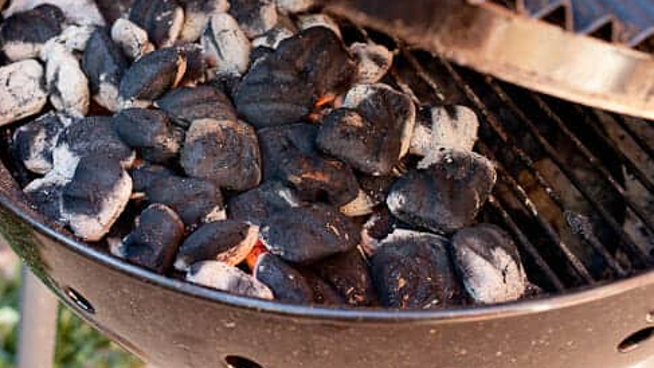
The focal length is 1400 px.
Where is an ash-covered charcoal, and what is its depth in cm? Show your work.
Position in the image: (443, 192)
Edges: (392, 212), (494, 169)
Apparent size = √((494 − 392)² + (212 − 169)²) = 111 px
Physical size ≈ 5.8 cm
Distance from the camera = focal length × physical size ÷ apparent size = 1400 × 5.8 ÷ 111 = 73.2 cm
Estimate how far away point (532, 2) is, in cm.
55.4
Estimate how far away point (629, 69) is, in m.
0.560
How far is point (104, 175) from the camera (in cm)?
72.7
